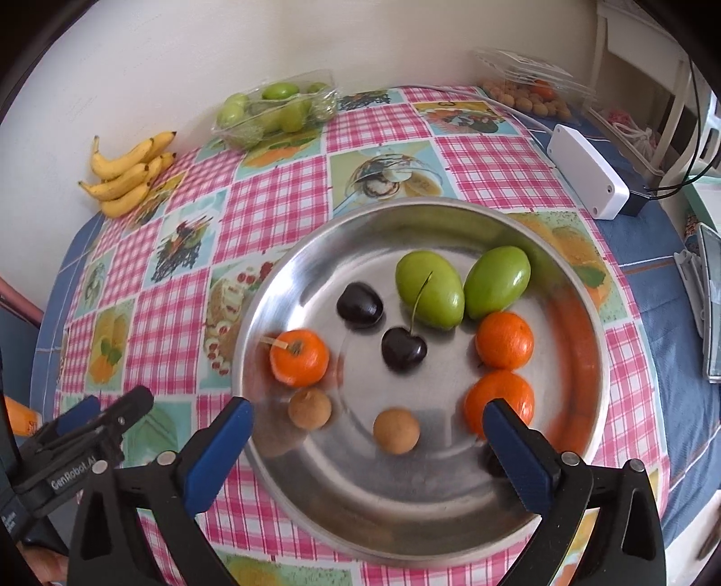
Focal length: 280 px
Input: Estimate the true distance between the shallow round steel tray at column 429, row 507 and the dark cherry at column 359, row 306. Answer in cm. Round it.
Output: About 14 cm
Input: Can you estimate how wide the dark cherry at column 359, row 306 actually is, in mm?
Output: About 30 mm
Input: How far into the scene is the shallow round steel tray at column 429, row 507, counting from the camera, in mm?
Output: About 136 mm
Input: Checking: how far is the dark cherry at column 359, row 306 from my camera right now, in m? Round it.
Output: About 0.18 m
